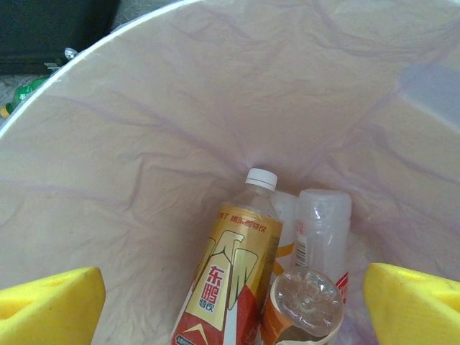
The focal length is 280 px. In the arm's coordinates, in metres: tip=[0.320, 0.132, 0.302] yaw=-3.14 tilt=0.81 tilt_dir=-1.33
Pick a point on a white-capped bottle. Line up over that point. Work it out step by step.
White-capped bottle: pixel (323, 213)
Spot straight below the gripper: (278, 274)
Offset right in the picture ≈ 0.044 m
Offset up in the picture ≈ 0.054 m
Picture right, in the arm's axes = (cos(yaw), sin(yaw)) = (cos(-3.14), sin(-3.14)) = (-1.000, -0.002)
Picture up, in the arm's axes = (-sin(yaw), cos(yaw)) = (0.002, -1.000)
Move = offset right × picture right + offset up × picture up = 0.044 × (-1.000, -0.002) + 0.054 × (0.002, -1.000) = (-0.044, -0.054) m
Target = tip + move = (0.320, 0.132) + (-0.044, -0.054) = (0.276, 0.078) m
Distance to move = √((-0.044)² + (-0.054)²) = 0.070 m
Lined up already (within 0.02 m)? 0.070 ≥ 0.02, so no
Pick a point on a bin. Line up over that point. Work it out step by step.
Bin: pixel (329, 93)
Spot straight below the gripper: (278, 274)
Offset right in the picture ≈ 0.043 m
Offset up in the picture ≈ 0.089 m
Picture right, in the arm's axes = (cos(yaw), sin(yaw)) = (cos(-3.14), sin(-3.14)) = (-1.000, -0.002)
Picture up, in the arm's axes = (-sin(yaw), cos(yaw)) = (0.002, -1.000)
Move = offset right × picture right + offset up × picture up = 0.043 × (-1.000, -0.002) + 0.089 × (0.002, -1.000) = (-0.043, -0.089) m
Target = tip + move = (0.320, 0.132) + (-0.043, -0.089) = (0.277, 0.043) m
Distance to move = √((-0.043)² + (-0.089)²) = 0.099 m
Lined up already (within 0.02 m)? 0.099 ≥ 0.02, so no
